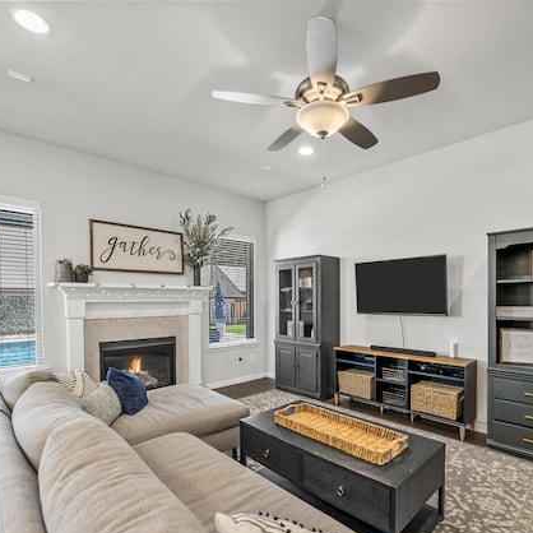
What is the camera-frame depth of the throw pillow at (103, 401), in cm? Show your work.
Edge pixels: (89, 391), (117, 419)
True size across the line of sight ≈ 27.0 cm
Apparent size = √((117 − 89)² + (419 − 391)²) = 40 px
Focal length ≈ 350 px
Distance from the camera = focal length × true size / apparent size = 350 × 27.0 / 40 = 236.2 cm
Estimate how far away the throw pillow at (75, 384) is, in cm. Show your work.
Edge pixels: (58, 373), (84, 397)
True size across the line of sight ≈ 26.8 cm
Apparent size = √((84 − 58)² + (397 − 373)²) = 35 px
Distance from the camera = focal length × true size / apparent size = 350 × 26.8 / 35 = 268.0 cm
